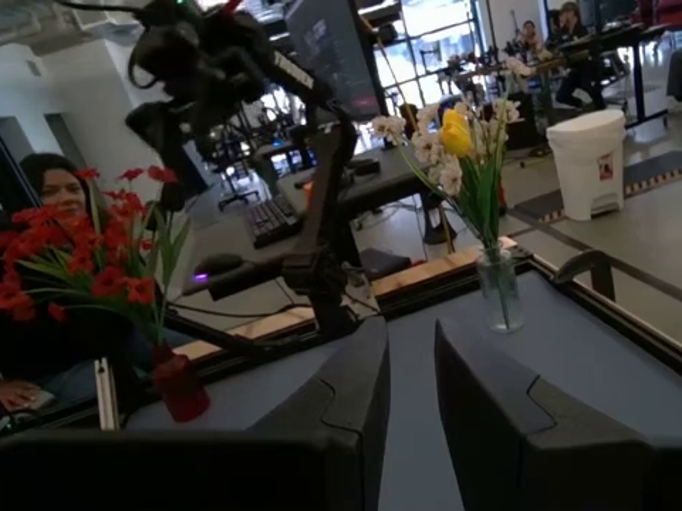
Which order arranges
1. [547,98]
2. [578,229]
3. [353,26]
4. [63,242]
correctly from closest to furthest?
[63,242]
[353,26]
[578,229]
[547,98]

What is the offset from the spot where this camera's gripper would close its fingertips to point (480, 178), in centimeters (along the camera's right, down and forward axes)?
(15.9, -11.6, 46.2)

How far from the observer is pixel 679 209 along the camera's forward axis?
8.838ft

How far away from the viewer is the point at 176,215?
0.681 m

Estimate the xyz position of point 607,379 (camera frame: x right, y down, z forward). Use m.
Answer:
(0.313, 0.146, 0.520)

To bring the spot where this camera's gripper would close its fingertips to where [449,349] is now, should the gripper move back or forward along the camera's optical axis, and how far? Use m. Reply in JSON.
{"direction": "back", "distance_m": 0.022}

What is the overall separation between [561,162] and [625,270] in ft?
3.007

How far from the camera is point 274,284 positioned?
3.779 feet

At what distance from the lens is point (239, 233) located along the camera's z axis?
4.559ft

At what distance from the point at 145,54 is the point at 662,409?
2.248 feet

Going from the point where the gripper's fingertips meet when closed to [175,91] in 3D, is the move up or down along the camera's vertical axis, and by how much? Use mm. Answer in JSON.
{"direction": "up", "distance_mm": 212}

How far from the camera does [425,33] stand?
4.596 m

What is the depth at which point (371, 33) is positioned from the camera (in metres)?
1.065

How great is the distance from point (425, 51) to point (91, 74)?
142.52 inches

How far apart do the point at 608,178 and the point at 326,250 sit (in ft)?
9.037

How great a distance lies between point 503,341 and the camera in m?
0.648

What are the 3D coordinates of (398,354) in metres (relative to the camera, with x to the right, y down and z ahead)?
(0.089, 0.152, 0.704)

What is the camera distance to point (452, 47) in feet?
15.330

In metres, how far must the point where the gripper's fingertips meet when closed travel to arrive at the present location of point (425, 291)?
0.749

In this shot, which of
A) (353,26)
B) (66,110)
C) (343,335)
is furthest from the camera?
(66,110)

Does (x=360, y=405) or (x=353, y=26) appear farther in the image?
(x=353, y=26)

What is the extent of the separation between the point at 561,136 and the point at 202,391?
9.174 ft

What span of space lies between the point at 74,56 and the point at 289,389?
5.709 metres

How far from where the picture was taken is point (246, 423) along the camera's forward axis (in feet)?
2.178

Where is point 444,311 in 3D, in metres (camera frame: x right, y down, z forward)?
(0.175, 0.096, 0.775)

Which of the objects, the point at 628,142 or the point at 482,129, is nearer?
the point at 482,129

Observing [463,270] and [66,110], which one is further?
[66,110]
